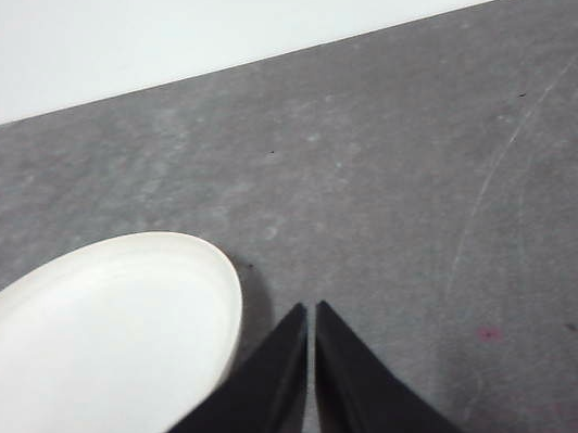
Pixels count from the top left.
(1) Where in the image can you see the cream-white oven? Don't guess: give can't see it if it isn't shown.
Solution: can't see it
(2) Could you estimate how far the surface at (x=491, y=179) is from the camera? In cm, please.
Solution: 34.0
